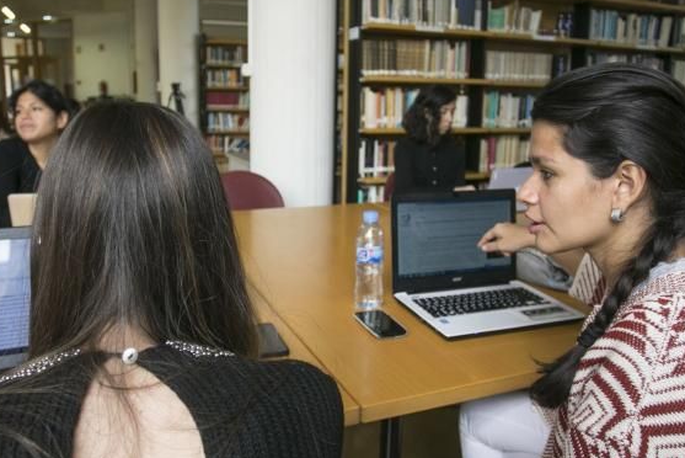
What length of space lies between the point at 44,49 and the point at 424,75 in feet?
52.8

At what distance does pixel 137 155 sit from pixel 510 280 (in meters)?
1.32

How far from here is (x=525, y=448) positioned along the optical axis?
1.34 metres

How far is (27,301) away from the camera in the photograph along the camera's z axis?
1.12 meters

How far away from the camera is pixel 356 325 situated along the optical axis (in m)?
1.44

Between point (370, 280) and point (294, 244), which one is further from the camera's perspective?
point (294, 244)

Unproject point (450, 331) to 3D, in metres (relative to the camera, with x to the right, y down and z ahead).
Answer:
(0.25, 0.24, 1.39)

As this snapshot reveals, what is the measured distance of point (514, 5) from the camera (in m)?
4.22

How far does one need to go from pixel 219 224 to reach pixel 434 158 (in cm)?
257

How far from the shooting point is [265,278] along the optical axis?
1.78 metres

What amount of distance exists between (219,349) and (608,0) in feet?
15.9

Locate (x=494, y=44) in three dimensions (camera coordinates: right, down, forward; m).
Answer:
(1.16, -1.41, 4.44)

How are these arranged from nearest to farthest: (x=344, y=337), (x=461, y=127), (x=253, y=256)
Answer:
(x=344, y=337) → (x=253, y=256) → (x=461, y=127)

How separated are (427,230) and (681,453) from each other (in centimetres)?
92

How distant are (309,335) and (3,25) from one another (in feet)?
56.6

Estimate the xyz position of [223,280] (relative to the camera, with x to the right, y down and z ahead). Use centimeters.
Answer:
(-16, 7, 75)

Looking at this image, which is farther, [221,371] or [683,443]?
[683,443]

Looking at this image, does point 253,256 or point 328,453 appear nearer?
point 328,453

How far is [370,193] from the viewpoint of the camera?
4.20 m

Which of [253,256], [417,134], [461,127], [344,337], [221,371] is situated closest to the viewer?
[221,371]

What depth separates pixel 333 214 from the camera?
270 cm

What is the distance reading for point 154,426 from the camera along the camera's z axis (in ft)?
1.95

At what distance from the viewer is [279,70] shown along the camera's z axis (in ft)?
10.8
